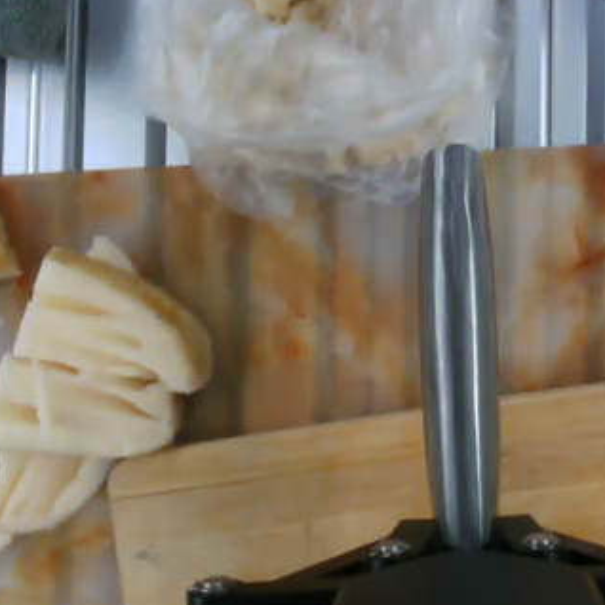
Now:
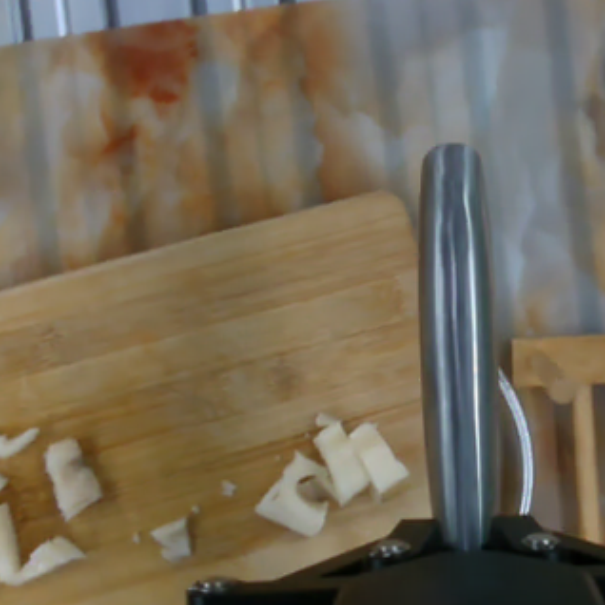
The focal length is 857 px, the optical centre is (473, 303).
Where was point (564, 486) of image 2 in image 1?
out of view
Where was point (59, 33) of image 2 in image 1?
[540, 143]
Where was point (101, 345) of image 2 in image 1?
[561, 474]
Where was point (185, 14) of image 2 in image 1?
out of view
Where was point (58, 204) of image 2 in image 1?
[518, 317]
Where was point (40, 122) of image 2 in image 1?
[511, 232]
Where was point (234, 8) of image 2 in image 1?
out of view
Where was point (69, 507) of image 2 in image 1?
out of view
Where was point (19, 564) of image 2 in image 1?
out of view
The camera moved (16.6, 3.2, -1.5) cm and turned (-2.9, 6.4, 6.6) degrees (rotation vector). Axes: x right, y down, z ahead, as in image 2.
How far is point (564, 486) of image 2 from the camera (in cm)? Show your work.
Match in image 1: out of view, so can't triangulate
Estimated depth ≈ 39.6 cm
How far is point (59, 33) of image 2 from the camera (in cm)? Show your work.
Match in image 1: (540, 143)
Lens distortion: small
With the camera's turn undone = (540, 143) rotated by (2.9, -6.4, -6.6) degrees = (423, 97)
Shift in x = 423 - 59 = 364 px
Pixels from centre = 423 - 473 = -50 px
Depth = (focal length * move right - pixels from centre * move ahead) / shift = (857 * 16.6 - (-50) * (-1.5)) / 364 = (14226.2 - 75) / 364 = 14151.2 / 364 = 38.9 cm
